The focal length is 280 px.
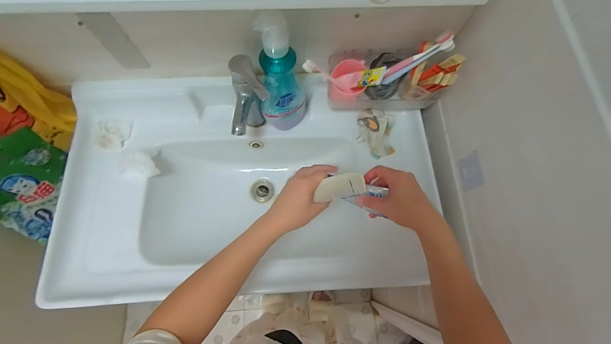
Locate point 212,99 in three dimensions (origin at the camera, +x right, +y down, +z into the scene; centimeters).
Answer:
(-23.7, -18.3, 71.0)

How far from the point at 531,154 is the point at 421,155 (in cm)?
24.6

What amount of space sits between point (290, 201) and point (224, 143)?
15.20 inches

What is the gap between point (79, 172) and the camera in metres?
0.622

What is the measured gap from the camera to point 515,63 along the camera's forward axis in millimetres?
431

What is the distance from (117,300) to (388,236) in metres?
0.539

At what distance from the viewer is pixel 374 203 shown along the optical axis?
0.439 metres

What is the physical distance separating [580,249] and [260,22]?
21.08 inches

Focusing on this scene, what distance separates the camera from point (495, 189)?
47.9 cm

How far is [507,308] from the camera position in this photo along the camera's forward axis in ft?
1.494

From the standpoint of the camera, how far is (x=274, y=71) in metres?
0.515

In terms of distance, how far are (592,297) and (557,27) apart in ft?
1.091

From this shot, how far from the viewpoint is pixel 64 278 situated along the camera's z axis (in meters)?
0.545

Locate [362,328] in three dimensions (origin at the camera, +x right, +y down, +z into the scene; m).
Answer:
(0.257, 0.699, 1.254)

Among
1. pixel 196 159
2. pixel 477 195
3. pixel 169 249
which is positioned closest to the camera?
pixel 477 195

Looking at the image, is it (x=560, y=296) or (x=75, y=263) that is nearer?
(x=560, y=296)

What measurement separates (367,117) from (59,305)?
0.718 m

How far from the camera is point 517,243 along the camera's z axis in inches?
17.11

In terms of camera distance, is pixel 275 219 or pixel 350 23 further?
pixel 350 23

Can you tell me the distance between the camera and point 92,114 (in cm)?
65.8

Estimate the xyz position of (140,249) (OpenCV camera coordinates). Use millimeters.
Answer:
(-353, 165, 600)

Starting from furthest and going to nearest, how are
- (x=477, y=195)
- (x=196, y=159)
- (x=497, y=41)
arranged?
(x=196, y=159), (x=477, y=195), (x=497, y=41)
